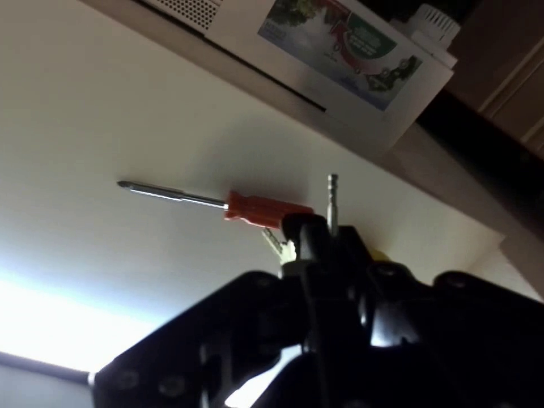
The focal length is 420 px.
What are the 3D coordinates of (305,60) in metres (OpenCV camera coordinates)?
(0.040, -0.173, 0.506)

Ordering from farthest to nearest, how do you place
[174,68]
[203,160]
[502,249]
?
[502,249], [203,160], [174,68]

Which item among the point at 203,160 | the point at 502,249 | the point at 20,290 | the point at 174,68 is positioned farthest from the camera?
the point at 502,249

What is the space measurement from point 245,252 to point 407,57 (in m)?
0.318

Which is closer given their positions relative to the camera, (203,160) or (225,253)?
(203,160)

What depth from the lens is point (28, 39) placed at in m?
0.309

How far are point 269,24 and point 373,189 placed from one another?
22.4cm

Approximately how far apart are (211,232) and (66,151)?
6.23 inches

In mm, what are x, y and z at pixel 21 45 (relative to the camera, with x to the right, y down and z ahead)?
(-190, -121, 311)

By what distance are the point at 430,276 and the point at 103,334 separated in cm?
40.8

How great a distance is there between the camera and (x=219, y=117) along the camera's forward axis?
36.4 centimetres

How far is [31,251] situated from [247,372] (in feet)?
1.280

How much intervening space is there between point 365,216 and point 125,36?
0.942 feet

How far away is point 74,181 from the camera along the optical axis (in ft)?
1.253

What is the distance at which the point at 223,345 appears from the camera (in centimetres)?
9.9

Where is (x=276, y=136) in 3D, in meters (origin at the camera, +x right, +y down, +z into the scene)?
(0.004, -0.062, 0.381)

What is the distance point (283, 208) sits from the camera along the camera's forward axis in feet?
1.317

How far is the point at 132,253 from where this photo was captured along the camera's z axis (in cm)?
43.8

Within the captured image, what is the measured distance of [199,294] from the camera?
0.484 m

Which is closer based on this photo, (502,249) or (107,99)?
(107,99)

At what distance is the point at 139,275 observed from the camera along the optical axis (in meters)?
0.456

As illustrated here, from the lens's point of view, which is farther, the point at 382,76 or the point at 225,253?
the point at 382,76

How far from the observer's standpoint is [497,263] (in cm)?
51.0
